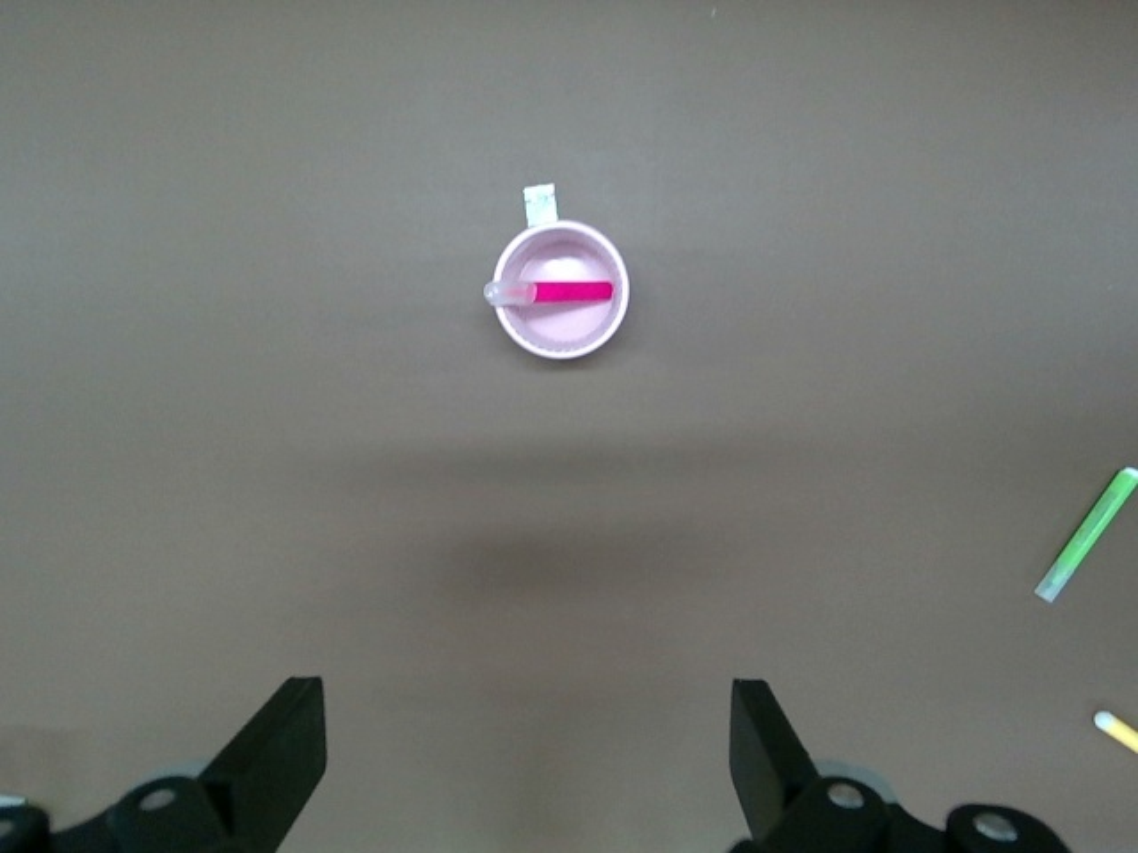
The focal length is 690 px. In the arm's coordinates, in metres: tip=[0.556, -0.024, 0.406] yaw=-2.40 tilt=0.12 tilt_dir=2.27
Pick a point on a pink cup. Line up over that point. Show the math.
Pink cup: at (562, 249)
Where the gripper would land: (563, 407)
Error right in the picture ≈ 0.002 m
Error up in the picture ≈ 0.124 m
Picture right, in the arm's axes = (cos(yaw), sin(yaw)) = (cos(-2.40), sin(-2.40)) = (-0.737, -0.675)
Picture up, in the arm's axes = (-sin(yaw), cos(yaw)) = (0.675, -0.737)
Move = error right · picture right + error up · picture up = 0.002 · (-0.737, -0.675) + 0.124 · (0.675, -0.737) = (0.082, -0.093) m
New position = tip + move = (0.556, -0.024) + (0.082, -0.093) = (0.638, -0.117) m
Length of the move = √(0.082² + (-0.093)²) = 0.124 m
Already lined up (within 0.02 m)? 0.124 ≥ 0.02, so no
